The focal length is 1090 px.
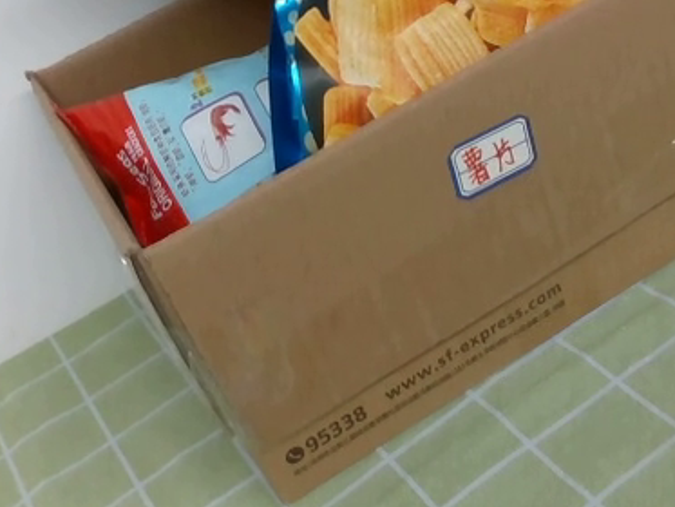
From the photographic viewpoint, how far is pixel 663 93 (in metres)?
0.470

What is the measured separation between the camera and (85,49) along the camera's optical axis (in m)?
0.570

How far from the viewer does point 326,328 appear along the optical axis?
445mm

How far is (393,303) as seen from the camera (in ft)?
1.491

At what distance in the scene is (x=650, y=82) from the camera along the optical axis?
1.521ft

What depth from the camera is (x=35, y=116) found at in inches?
22.89

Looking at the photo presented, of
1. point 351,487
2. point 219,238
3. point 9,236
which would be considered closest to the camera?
point 219,238

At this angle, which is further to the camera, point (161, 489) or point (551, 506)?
point (161, 489)

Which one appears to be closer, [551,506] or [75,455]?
[551,506]

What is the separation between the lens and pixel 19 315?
636 mm

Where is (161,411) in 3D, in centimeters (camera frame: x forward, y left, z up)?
(56.8, 9.0, -8.2)

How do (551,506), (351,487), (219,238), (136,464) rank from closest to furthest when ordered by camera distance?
(219,238) → (551,506) → (351,487) → (136,464)

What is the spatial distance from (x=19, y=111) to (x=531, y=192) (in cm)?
28.0

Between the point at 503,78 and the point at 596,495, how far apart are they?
0.171m

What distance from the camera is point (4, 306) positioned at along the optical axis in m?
0.629

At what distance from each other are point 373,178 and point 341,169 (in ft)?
0.049

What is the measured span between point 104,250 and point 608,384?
0.305m

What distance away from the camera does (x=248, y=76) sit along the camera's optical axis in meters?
0.491

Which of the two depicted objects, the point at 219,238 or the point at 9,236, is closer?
the point at 219,238

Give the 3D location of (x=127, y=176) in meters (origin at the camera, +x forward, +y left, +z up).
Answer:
(0.489, 0.094, 0.035)

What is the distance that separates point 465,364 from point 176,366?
0.573 ft

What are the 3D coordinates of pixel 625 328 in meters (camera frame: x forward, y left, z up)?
(0.507, -0.133, -0.035)

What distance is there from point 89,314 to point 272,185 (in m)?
0.286
